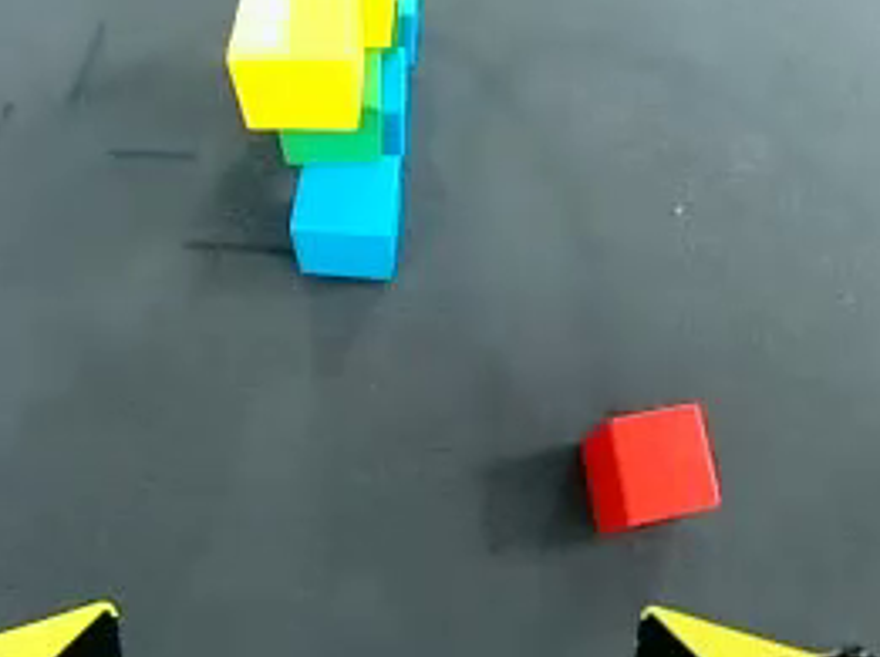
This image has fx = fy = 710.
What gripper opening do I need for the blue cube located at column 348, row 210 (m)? approximately 0.031 m
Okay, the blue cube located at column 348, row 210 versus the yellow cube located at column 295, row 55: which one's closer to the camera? the yellow cube
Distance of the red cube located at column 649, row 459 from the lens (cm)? approximately 18.6 cm
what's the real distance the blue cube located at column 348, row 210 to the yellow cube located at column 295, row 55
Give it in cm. approximately 5.9 cm
